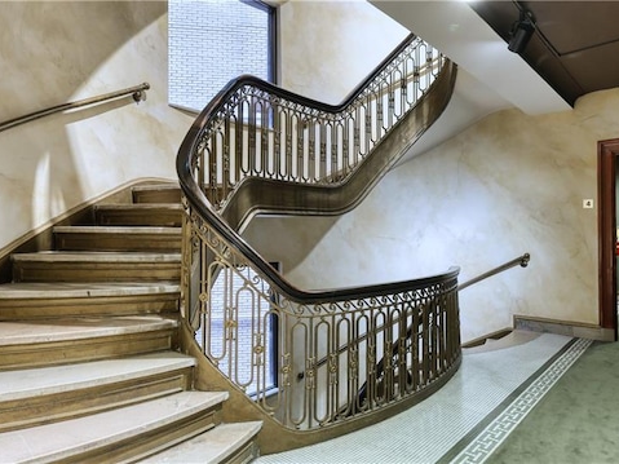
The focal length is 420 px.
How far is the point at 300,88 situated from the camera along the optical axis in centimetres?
532

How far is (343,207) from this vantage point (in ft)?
13.9

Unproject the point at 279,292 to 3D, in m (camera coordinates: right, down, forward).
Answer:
(-0.15, 0.32, 2.20)

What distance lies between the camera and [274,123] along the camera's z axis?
148 inches

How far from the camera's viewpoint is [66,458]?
152cm

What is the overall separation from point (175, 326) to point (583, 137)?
436cm

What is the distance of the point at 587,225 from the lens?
165 inches

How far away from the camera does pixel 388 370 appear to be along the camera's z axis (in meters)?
2.62

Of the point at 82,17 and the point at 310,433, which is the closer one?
the point at 310,433

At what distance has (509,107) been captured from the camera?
185 inches

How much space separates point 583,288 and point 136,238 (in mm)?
4298

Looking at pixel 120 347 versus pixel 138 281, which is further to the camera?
pixel 138 281

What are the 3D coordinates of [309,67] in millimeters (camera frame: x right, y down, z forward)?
(12, -2106, 5389)

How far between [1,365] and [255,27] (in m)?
4.61

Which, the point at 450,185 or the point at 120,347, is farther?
the point at 450,185

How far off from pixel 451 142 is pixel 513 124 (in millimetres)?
768

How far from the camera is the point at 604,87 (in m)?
3.97

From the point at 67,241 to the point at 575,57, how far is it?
165 inches

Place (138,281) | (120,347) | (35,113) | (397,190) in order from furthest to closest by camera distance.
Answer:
(397,190) → (35,113) → (138,281) → (120,347)

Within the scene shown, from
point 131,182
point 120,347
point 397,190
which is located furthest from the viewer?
point 397,190

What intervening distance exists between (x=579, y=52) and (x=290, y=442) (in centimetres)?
354

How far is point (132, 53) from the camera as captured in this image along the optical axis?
395 centimetres

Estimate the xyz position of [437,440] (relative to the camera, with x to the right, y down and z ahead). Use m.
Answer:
(0.71, 1.15, 2.26)
